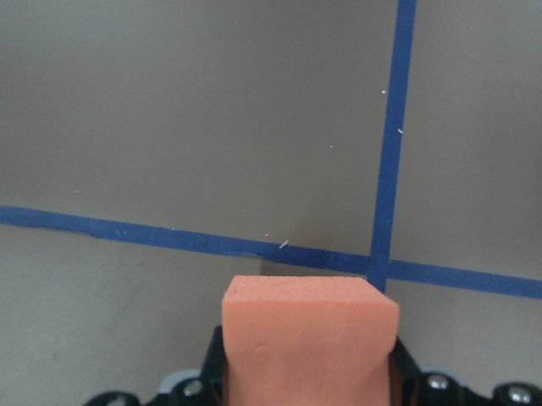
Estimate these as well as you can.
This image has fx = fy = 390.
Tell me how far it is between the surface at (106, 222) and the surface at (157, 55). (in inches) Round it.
It's about 4 inches.
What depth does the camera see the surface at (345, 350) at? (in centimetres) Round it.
Depth: 12 centimetres.
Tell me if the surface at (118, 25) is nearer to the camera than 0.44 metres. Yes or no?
yes
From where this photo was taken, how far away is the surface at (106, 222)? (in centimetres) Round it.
Maybe 20 centimetres.
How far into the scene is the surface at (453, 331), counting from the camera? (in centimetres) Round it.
20 centimetres from the camera.
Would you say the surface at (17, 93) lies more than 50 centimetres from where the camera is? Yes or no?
no
